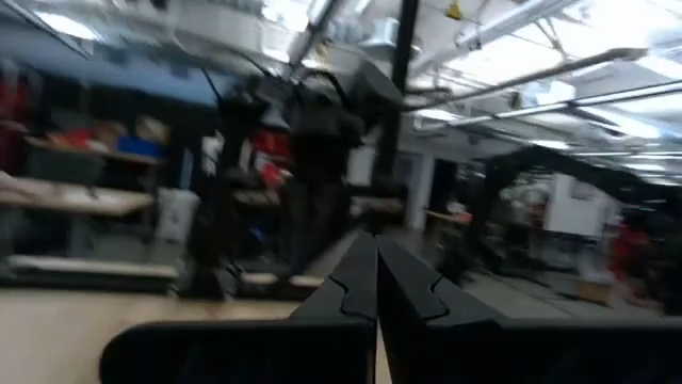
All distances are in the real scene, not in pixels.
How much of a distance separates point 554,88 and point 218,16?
144.68 inches

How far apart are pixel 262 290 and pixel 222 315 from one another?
0.12m

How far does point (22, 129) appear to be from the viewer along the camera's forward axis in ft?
10.45

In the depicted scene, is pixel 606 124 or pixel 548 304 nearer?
pixel 548 304

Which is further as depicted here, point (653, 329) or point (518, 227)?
point (518, 227)

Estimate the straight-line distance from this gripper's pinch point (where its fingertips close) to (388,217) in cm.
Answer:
24.4

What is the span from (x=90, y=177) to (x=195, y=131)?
4.995 ft

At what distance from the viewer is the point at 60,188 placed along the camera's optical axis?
199.2 cm

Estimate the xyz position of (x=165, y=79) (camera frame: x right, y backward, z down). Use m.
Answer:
(-1.900, -3.662, -1.240)

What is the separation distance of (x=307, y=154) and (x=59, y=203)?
1.81 m

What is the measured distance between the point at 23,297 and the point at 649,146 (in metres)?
5.73

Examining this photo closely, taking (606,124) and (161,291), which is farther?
(606,124)

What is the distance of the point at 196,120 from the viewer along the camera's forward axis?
3.70 metres

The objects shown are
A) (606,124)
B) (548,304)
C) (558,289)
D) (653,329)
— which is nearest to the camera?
(653,329)

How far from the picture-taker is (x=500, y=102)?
14.190 ft

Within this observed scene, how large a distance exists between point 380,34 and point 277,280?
3.10 metres

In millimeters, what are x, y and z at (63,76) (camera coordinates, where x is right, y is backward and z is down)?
(-2760, -3364, -1175)

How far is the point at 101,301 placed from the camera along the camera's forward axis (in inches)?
24.15

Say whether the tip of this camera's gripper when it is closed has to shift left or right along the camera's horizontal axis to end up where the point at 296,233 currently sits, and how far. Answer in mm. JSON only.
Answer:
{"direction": "left", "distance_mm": 52}

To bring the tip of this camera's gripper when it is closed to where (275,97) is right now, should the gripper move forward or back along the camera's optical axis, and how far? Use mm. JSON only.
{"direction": "forward", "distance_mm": 414}

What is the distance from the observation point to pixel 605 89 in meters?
3.67

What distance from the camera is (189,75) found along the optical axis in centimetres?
374.2

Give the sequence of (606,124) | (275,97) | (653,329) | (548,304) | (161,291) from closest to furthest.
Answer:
(653,329) < (275,97) < (161,291) < (548,304) < (606,124)

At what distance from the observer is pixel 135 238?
10.873ft

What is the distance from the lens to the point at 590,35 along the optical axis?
3134mm

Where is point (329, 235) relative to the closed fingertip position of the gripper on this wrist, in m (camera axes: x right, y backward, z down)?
(-0.023, -0.210, 0.017)

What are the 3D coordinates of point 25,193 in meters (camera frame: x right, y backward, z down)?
(-1.560, -1.673, -0.010)
